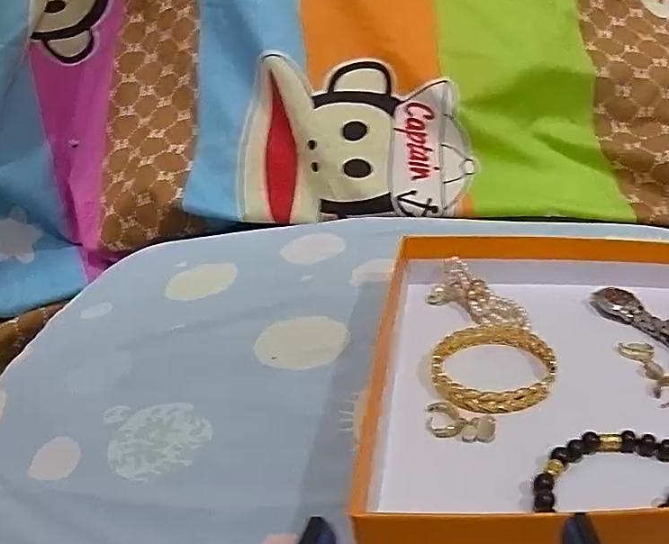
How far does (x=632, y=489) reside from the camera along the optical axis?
0.544 ft

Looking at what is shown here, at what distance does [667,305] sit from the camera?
280mm

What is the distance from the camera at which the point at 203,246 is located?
0.43 metres

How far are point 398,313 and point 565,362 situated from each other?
86 mm

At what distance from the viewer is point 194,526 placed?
0.18m

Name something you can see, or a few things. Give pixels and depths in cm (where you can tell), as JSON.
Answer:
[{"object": "striped cartoon-monkey blanket", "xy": [411, 22], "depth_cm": 50.5}, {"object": "black bead bracelet", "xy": [621, 466]}, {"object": "orange tray", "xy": [637, 543], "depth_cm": 13.1}, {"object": "gold bangle", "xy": [491, 367]}, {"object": "pearl chain", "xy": [475, 298]}]

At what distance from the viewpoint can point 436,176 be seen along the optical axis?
491 mm

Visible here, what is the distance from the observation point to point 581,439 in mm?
188

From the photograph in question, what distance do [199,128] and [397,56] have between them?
201mm

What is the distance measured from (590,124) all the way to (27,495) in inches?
21.12

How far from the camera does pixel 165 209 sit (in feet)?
1.68

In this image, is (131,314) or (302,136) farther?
(302,136)

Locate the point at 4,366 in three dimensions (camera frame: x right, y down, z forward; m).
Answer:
(-0.344, 0.076, 0.494)

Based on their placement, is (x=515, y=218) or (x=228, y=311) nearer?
(x=228, y=311)

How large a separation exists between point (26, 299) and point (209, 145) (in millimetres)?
242

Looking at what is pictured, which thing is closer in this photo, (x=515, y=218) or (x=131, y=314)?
(x=131, y=314)

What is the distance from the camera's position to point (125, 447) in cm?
23.0

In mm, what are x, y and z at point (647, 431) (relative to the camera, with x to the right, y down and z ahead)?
(126, 62, 191)
